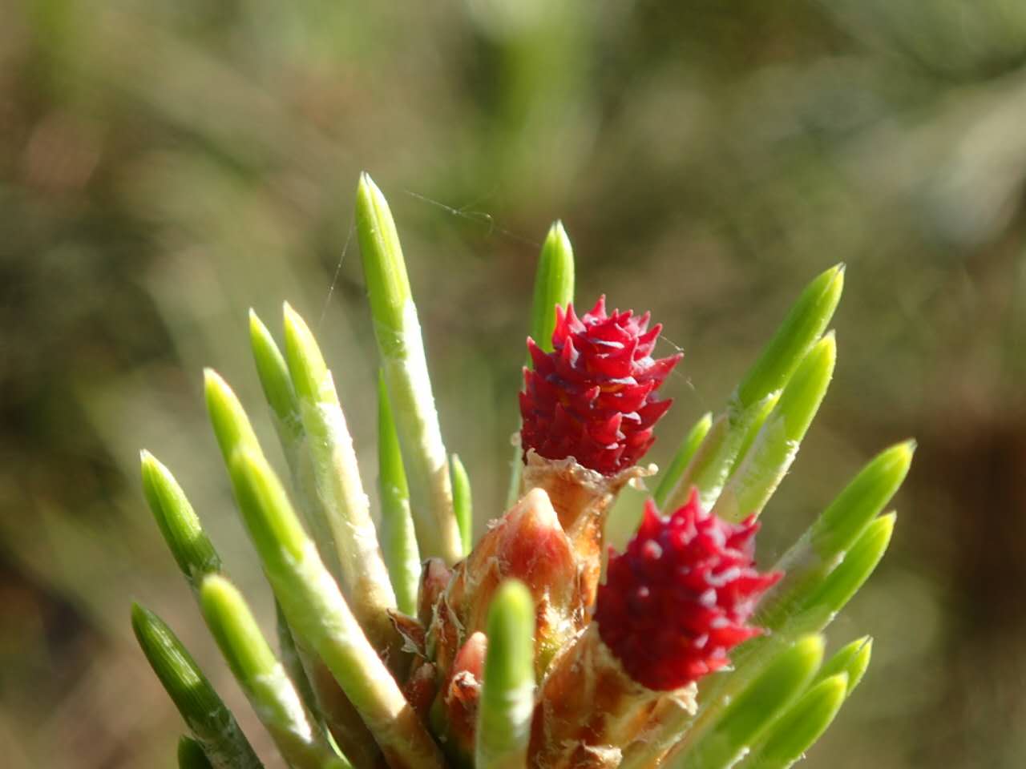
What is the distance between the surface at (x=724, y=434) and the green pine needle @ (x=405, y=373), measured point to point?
0.4 in
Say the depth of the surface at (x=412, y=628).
1.8 in
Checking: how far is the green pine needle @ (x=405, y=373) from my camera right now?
1.9 in
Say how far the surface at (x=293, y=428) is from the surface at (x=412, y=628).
0.3 in
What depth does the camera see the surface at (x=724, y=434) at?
1.9 in
